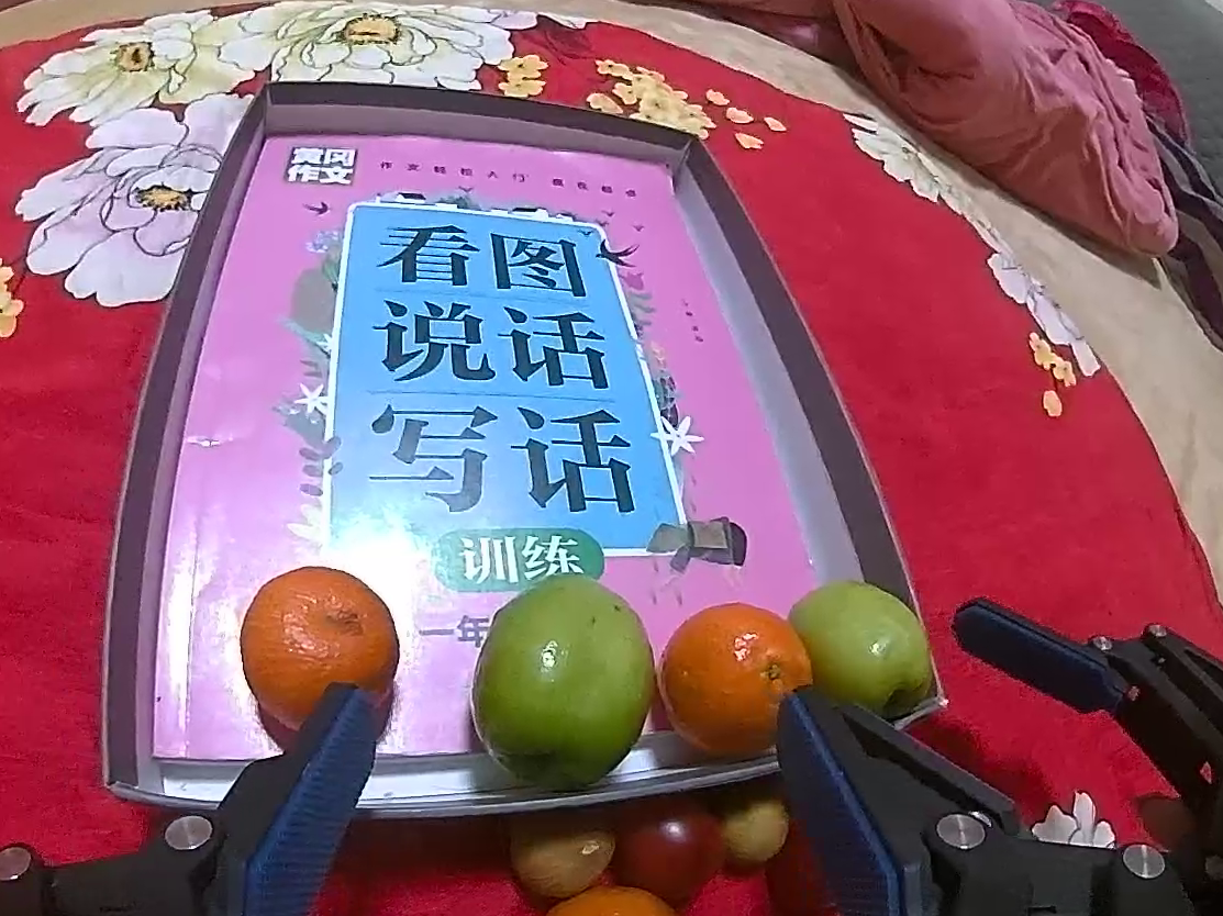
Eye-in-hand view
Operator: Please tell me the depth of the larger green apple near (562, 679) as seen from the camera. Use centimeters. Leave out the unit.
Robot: 14.7
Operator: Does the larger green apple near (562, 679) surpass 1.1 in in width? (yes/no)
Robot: Yes.
